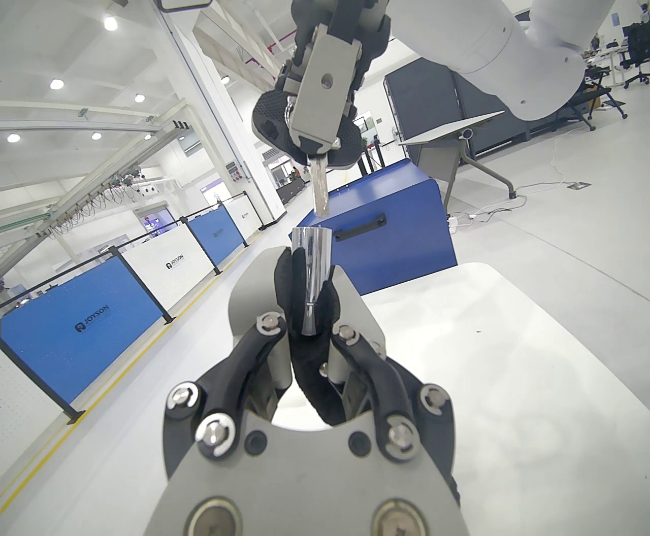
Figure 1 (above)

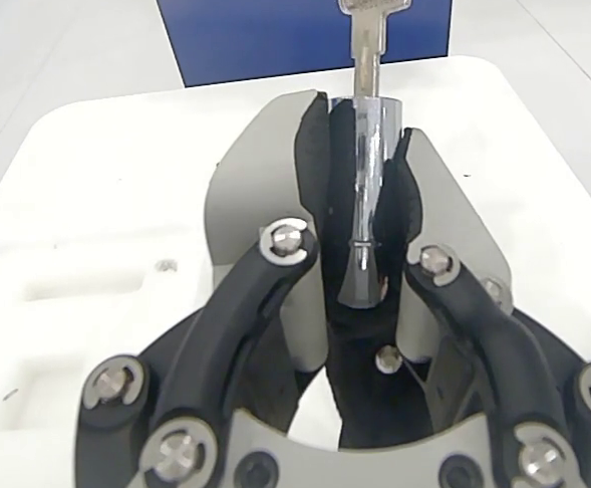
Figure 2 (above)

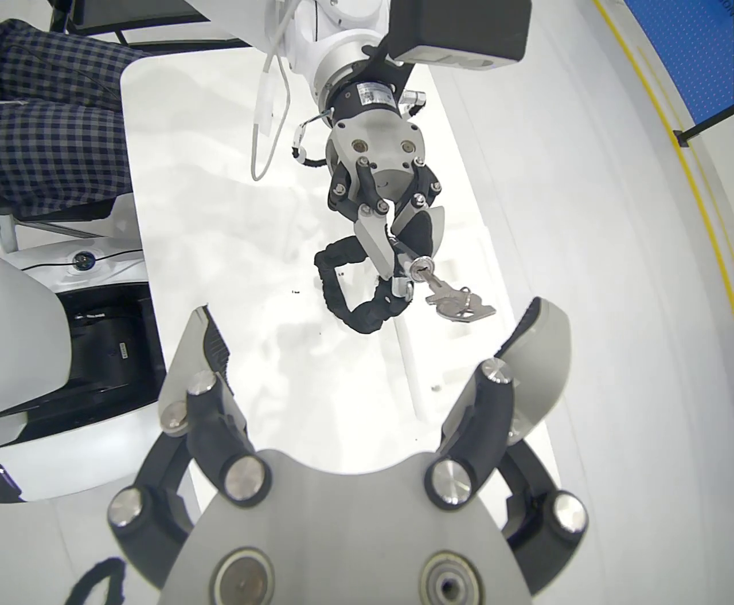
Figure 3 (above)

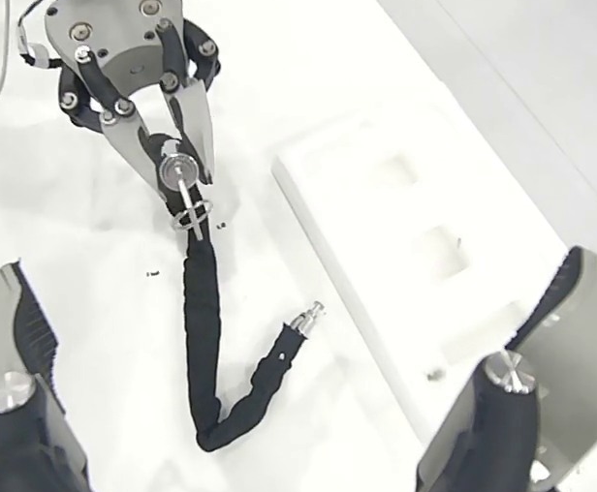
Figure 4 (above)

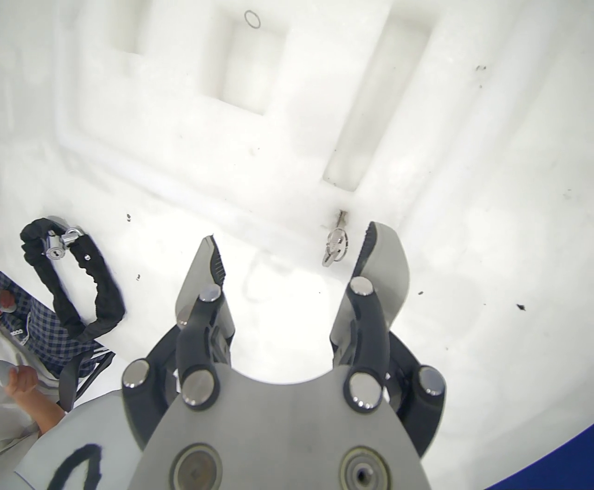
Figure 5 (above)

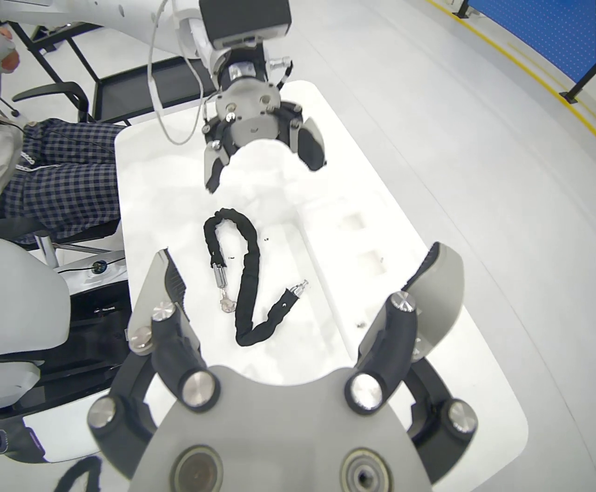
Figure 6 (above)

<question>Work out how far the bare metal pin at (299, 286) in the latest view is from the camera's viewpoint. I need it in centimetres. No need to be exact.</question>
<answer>44 cm</answer>
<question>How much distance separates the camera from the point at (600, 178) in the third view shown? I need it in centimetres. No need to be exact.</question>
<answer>154 cm</answer>
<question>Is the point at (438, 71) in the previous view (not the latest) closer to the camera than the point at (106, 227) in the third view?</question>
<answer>Yes</answer>
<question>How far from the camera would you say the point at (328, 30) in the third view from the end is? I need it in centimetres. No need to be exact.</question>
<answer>55 cm</answer>
